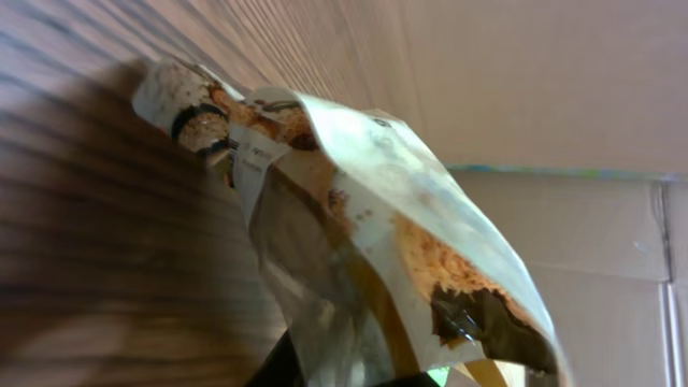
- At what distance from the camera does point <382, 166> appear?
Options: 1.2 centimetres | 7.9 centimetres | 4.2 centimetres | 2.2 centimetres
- 7.9 centimetres
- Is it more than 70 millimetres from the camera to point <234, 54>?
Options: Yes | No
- Yes
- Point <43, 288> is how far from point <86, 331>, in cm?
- 1.9 centimetres
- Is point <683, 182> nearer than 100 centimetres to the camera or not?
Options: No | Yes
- Yes
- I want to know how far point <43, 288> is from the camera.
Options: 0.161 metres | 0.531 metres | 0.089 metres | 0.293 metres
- 0.089 metres
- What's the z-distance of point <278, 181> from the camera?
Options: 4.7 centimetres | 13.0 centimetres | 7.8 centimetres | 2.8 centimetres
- 7.8 centimetres
